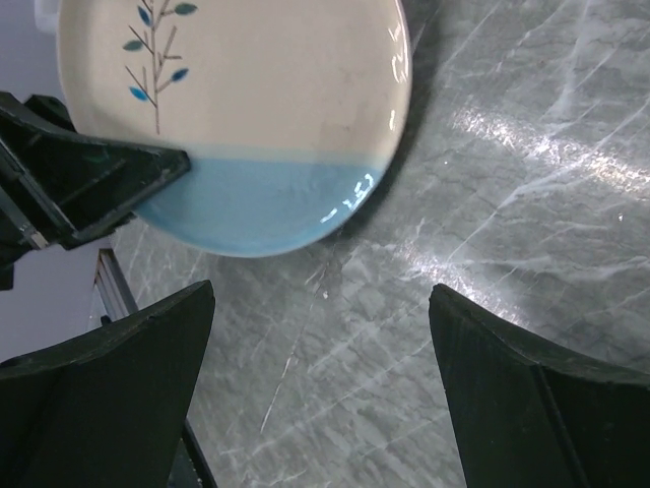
Query: How far back from the lens is the spot at pixel 77,302? Measure in millimetres. Just the number.
Result: 755
Query: If you measured straight from the countertop at 529,193 to the plate at 254,112 with a ruler, what would you get? Measure in millimetres. Just the number.
Result: 155
Query: What's farther from the viewpoint: the countertop at 529,193 or the plate at 254,112?
Result: plate
Query: What's the range from the camera to the spot at pixel 408,259? Measure in millimetres. Just the number.
Result: 224
Query: How far is the spot at pixel 114,260 from me, looking through this camera? Measure in millimetres. Just the number.
Result: 687
Query: Estimate how far from the lens the spot at pixel 64,238 is. Measure in millimetres. Just the number.
Result: 243
Query: For this image, determine the depth of the spot at pixel 410,308. Measure in millimetres. Just the number.
Result: 223
